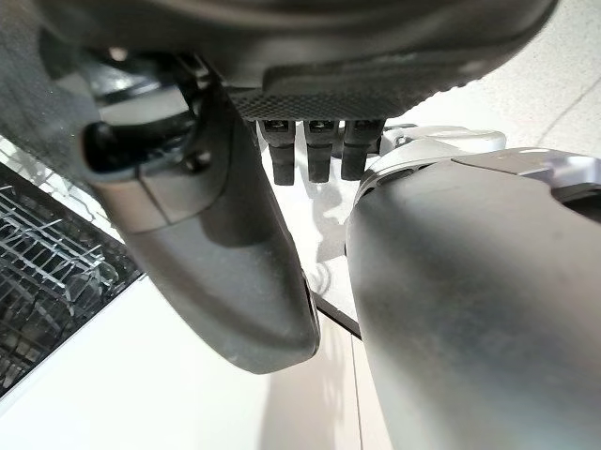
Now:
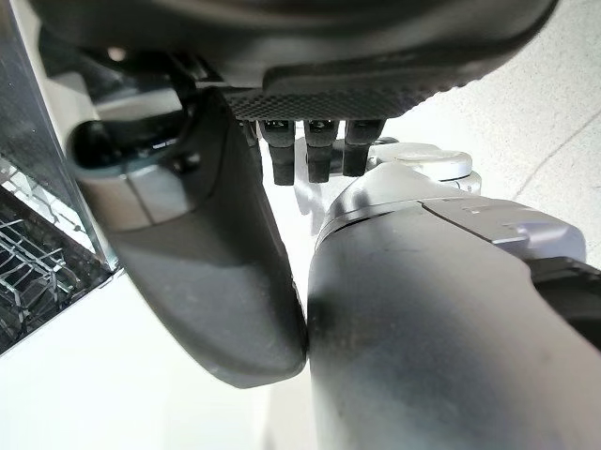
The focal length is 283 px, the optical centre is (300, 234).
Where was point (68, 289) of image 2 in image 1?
[108, 282]
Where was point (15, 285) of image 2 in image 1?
[61, 280]
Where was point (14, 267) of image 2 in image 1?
[57, 264]
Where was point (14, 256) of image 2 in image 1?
[56, 254]
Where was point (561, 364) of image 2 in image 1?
out of view
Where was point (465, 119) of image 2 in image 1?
[488, 96]
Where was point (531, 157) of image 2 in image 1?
[557, 133]
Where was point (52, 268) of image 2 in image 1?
[92, 263]
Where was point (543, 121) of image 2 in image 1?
[569, 95]
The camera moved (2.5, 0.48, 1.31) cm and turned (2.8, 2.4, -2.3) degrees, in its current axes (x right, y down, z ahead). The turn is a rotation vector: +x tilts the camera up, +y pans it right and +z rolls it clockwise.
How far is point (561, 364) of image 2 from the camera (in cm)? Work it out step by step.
Match in image 1: out of view, so can't triangulate
Depth ≈ 4.4 cm
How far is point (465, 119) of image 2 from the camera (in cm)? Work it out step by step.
Match in image 1: (488, 96)
Lens distortion: small
Without the rotation = (488, 96) rotated by (-2.8, -2.4, 2.3) degrees = (472, 123)
Disparity in x = 472 - 465 = 7 px, too small to triangulate
Depth ≈ 62.8 cm
